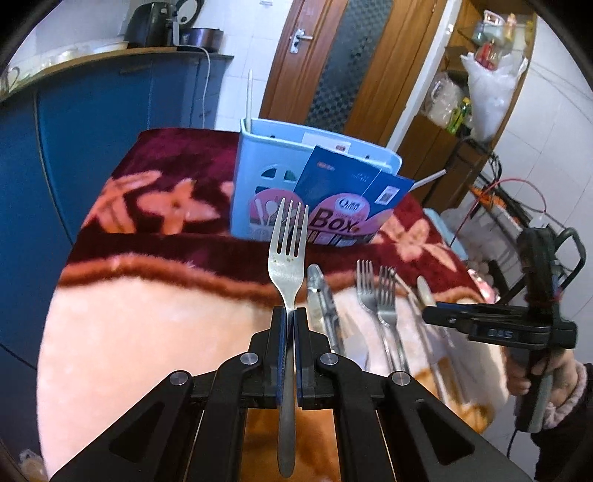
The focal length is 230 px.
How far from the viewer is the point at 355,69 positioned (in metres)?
1.004

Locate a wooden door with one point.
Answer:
(352, 56)

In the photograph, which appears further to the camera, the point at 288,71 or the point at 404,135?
the point at 404,135

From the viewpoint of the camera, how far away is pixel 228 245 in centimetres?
22.0

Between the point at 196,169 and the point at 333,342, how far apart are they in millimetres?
288

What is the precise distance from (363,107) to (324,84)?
0.281 m

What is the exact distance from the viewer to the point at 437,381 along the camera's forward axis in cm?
17.1

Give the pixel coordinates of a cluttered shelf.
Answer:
(474, 93)

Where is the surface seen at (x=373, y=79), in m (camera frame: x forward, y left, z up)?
(1.034, -0.500, 1.062)

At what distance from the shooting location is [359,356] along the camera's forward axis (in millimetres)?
167

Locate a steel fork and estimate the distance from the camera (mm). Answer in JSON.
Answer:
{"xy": [288, 248], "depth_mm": 153}

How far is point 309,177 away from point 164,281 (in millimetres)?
152

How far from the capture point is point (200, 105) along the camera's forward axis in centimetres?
98.0

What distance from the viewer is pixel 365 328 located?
19.8 centimetres

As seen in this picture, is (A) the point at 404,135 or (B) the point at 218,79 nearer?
(B) the point at 218,79

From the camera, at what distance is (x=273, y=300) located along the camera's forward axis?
0.192 meters

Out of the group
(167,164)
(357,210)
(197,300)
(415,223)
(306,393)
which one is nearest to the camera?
(306,393)

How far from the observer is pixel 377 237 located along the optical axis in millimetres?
333

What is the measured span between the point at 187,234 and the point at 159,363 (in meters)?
0.131

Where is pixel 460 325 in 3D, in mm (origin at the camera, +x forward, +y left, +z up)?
(162, -156, -67)

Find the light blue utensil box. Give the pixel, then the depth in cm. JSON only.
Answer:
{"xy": [256, 167], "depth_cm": 18.1}
